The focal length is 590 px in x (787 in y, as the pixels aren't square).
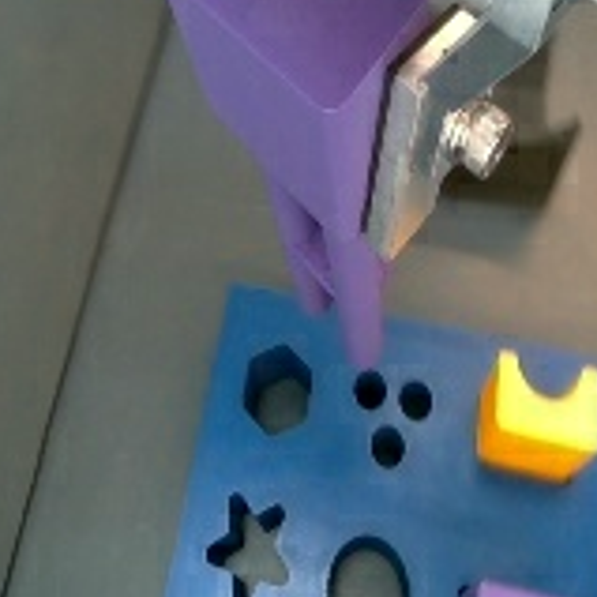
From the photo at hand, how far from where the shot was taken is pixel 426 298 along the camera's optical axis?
42.0 cm

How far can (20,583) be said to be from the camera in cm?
37.8

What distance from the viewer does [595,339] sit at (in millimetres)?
402

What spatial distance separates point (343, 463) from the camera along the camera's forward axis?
0.339 metres

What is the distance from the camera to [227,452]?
1.133ft

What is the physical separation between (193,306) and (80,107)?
14.9 cm

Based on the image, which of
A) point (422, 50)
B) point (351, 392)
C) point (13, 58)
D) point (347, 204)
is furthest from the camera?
point (13, 58)

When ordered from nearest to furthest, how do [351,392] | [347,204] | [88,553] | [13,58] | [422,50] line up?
[422,50], [347,204], [351,392], [88,553], [13,58]

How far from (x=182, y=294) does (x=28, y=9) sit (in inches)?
7.82

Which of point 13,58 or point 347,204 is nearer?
point 347,204

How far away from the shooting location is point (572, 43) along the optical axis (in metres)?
0.480

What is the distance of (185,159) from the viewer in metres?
0.471

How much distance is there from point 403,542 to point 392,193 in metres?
0.226

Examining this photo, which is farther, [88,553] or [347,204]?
[88,553]

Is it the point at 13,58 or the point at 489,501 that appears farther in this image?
the point at 13,58

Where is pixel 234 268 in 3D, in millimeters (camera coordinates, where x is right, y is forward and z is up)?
(-48, 438, 17)

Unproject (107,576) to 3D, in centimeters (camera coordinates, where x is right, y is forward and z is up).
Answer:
(-12.2, 37.6, -13.3)

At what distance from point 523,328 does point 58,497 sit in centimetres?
32.6

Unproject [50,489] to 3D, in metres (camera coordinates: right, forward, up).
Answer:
(-0.168, 0.395, -0.097)

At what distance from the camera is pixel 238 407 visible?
35.3cm

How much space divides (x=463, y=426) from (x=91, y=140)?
1.027 ft

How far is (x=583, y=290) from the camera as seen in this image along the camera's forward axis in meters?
0.414

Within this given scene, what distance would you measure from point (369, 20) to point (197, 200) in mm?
354
